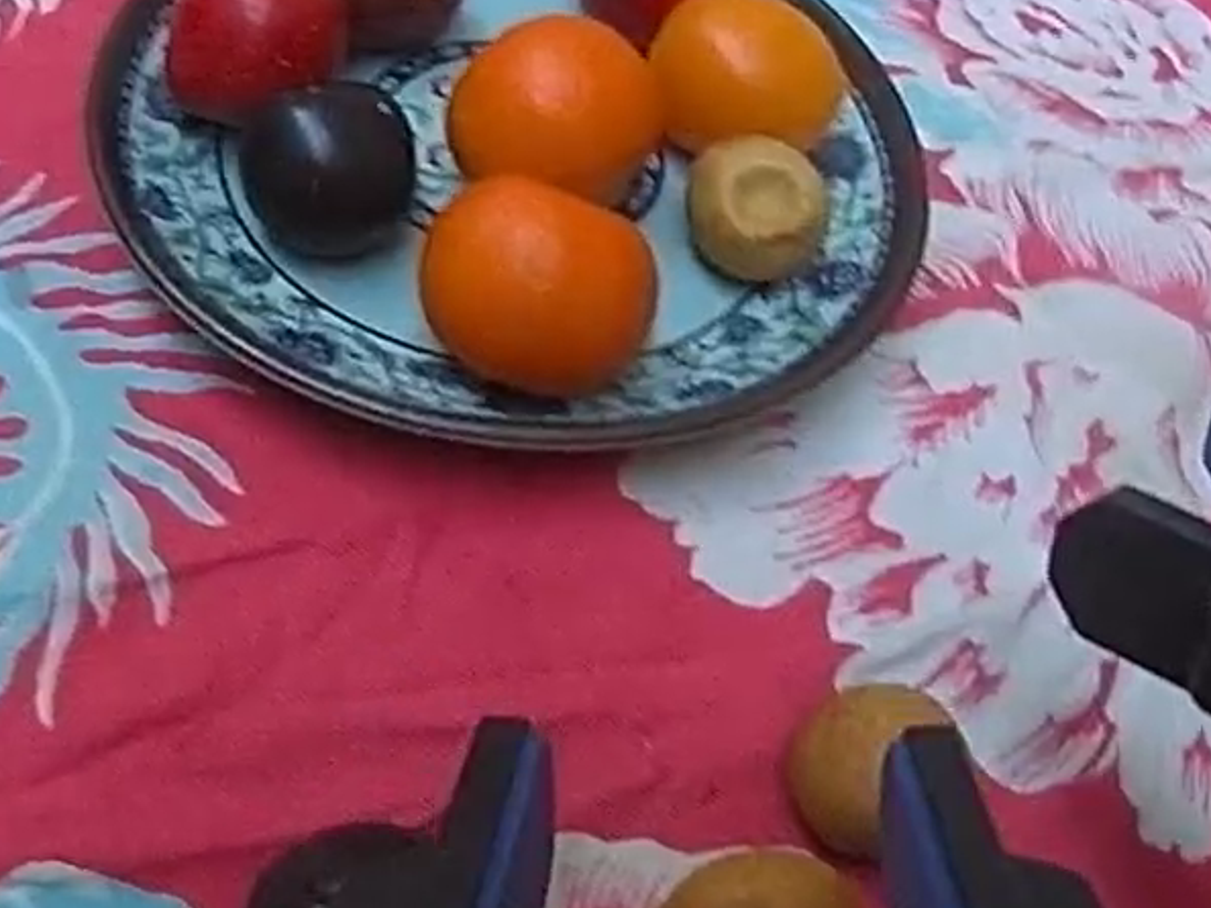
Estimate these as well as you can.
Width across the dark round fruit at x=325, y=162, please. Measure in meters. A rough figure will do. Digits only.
0.03
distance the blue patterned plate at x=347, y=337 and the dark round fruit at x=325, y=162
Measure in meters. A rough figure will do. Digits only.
0.03
